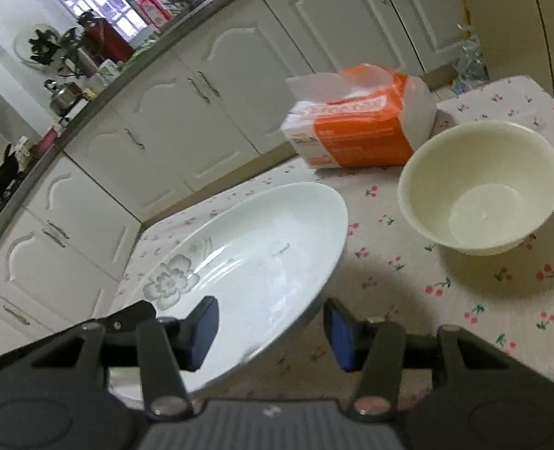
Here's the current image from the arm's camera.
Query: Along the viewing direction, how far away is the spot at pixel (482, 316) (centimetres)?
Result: About 17.0 cm from the camera.
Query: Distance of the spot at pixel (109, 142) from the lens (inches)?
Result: Its depth is about 53.0 in.
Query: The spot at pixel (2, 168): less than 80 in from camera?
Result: yes
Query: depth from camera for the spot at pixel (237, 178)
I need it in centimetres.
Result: 146.9 cm.
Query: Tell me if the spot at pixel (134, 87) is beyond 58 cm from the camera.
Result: yes
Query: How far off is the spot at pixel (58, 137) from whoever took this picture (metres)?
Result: It's about 1.326 m away.
